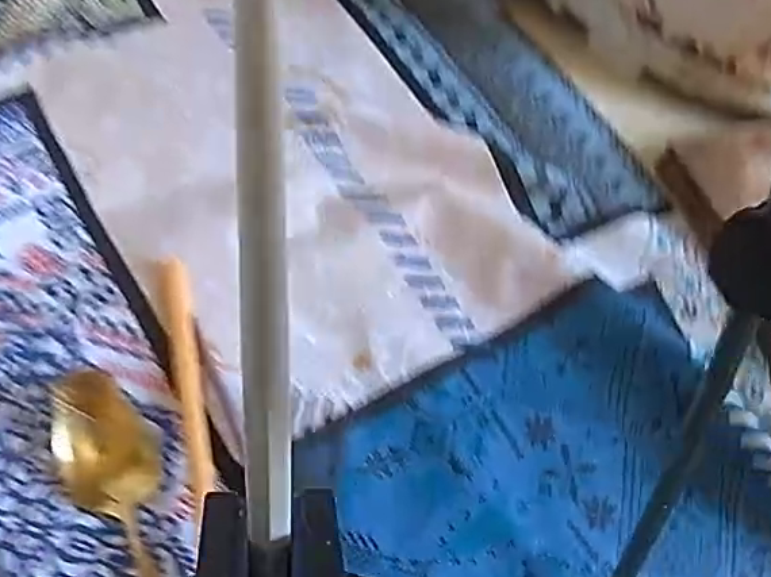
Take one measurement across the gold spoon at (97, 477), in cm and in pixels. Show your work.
Physical span: about 3.3 cm
Edge pixels: (58, 477), (161, 477)
Span in pixels = 161 - 58 = 103 px
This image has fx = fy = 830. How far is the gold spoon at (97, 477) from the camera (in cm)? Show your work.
Depth = focal length * physical span / span in pixels = 830 * 3.3 / 103 = 26.6 cm
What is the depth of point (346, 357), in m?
0.300
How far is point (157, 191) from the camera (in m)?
0.329
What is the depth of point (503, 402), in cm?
29.7
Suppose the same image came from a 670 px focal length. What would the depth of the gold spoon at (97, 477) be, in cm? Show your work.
Depth = focal length * physical span / span in pixels = 670 * 3.3 / 103 = 21.5 cm
